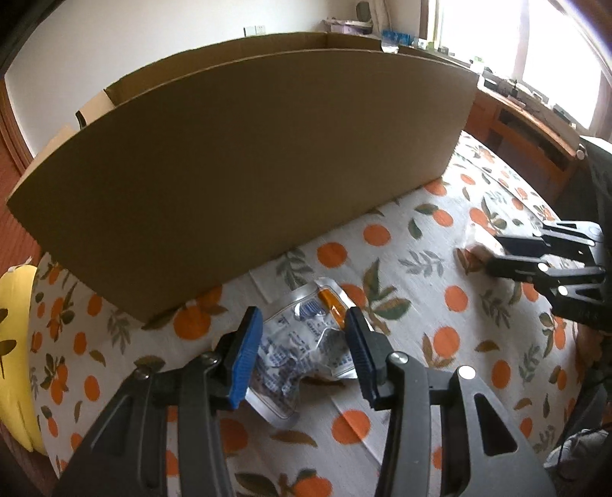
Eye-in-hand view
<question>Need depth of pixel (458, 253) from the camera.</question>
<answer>Roughly 15.7 centimetres</answer>
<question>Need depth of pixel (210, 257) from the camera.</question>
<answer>Roughly 11.9 centimetres</answer>
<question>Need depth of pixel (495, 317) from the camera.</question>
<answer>Roughly 12.5 centimetres</answer>
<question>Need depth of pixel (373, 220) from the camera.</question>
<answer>Roughly 17.5 centimetres</answer>
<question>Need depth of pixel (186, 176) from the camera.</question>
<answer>Roughly 7.6 centimetres</answer>
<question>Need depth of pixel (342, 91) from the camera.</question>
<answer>Roughly 8.0 centimetres</answer>
